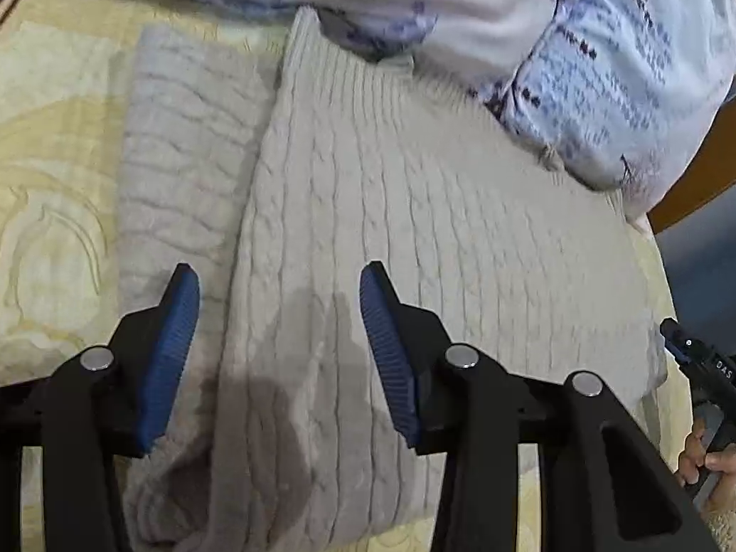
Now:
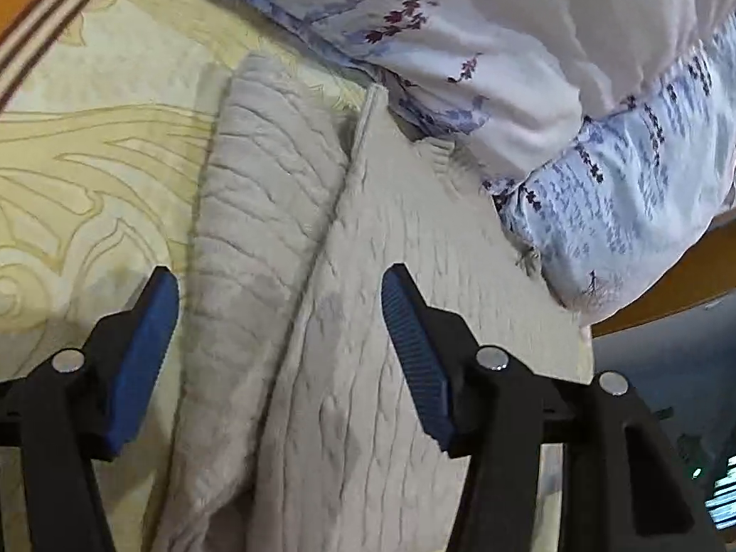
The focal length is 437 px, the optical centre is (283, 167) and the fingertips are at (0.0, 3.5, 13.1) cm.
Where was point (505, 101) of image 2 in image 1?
out of view
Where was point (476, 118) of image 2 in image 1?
[422, 24]
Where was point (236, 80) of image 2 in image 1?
[136, 56]
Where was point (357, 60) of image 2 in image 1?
[276, 5]
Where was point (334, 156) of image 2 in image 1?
[252, 96]
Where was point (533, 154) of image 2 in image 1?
[506, 46]
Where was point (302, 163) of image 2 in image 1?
[211, 110]
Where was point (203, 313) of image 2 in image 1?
[125, 272]
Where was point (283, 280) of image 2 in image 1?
[209, 225]
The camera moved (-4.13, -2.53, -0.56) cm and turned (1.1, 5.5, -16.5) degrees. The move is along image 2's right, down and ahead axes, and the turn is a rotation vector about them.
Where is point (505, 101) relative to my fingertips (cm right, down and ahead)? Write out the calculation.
In image 1: out of view, so can't triangulate
Depth by eye: about 24.0 cm
Right of the camera: about 13.6 cm
Down from the camera: about -4.0 cm
Offset = (right, down, depth) - fingertips = (13.6, -4.0, 24.0) - (0.0, 3.5, 13.1) = (13.6, -7.5, 10.9) cm
Between the fingers? no
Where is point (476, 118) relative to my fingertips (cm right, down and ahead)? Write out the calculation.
In image 1: (422, 24)
Lens distortion: large, but it mostly cancels out here
Without the rotation = (422, 24) rotated by (-1.1, -5.5, 16.5) degrees = (409, 75)
Disparity in x = 409 - 476 = -67 px
Pixels from centre = 409 - 283 = 126 px
Depth = (focal length * move right - pixels from centre * move ahead) / disparity = (437 * (-4.13) - 126 * (-0.56)) / (-67) = (-1804.81 - (-70.56)) / (-67) = -1734.25 / (-67) = 25.9 cm
Right of the camera: about 12.3 cm
Down from the camera: about -3.1 cm
Offset = (right, down, depth) - fingertips = (12.3, -3.1, 25.9) - (0.0, 3.5, 13.1) = (12.3, -6.6, 12.8) cm
Between the fingers? no
